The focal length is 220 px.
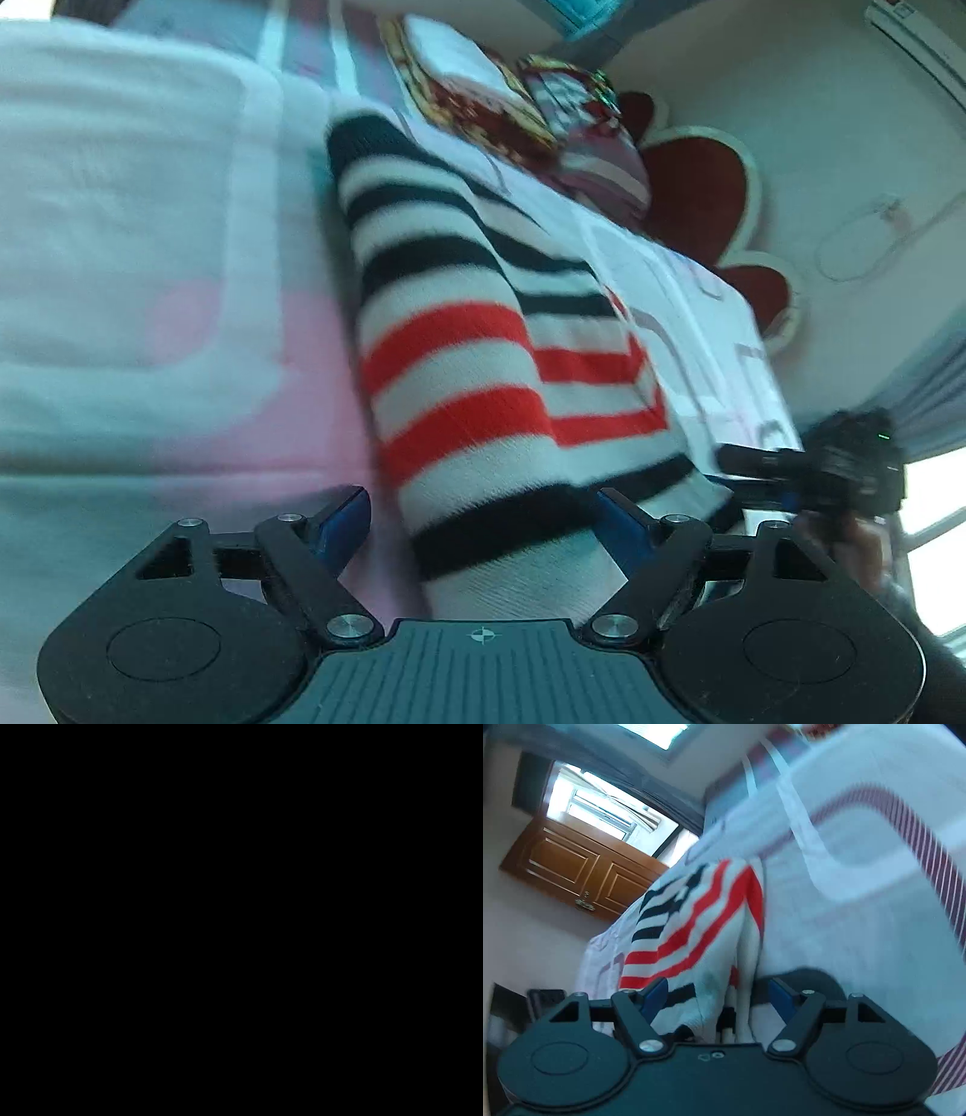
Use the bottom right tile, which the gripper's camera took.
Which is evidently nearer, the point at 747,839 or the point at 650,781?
the point at 747,839

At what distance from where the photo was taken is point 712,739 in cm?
123.1

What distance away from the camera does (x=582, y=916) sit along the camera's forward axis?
1.867 meters

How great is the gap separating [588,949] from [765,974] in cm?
91.9

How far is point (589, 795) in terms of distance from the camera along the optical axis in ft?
8.728

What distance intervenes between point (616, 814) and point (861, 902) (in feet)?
12.630

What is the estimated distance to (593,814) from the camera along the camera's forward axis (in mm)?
2927

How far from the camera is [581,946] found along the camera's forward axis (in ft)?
5.876

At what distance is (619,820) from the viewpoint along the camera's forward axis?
3.137m

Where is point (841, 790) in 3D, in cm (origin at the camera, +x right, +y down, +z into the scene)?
(12.6, -14.6, 17.8)

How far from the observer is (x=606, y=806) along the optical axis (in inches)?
113.20

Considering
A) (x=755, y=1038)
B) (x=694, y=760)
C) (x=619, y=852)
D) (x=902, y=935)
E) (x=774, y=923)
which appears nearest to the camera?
(x=902, y=935)

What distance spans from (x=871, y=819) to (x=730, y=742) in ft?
5.557

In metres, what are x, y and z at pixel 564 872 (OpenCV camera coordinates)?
(-1.475, -0.536, 1.711)

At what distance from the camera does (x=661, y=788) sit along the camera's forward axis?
58.31 inches

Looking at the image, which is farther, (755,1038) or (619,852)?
(619,852)

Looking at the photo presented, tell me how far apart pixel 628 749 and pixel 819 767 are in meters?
1.783

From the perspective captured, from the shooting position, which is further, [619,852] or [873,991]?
[619,852]

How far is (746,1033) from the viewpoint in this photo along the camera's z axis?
0.165m

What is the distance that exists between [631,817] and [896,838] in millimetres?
3782

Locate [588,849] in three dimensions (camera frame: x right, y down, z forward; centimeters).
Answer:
(-135.5, -82.5, 193.8)

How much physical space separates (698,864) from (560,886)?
1.961m

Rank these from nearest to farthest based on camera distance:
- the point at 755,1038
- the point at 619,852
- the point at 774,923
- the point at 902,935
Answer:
1. the point at 902,935
2. the point at 755,1038
3. the point at 774,923
4. the point at 619,852
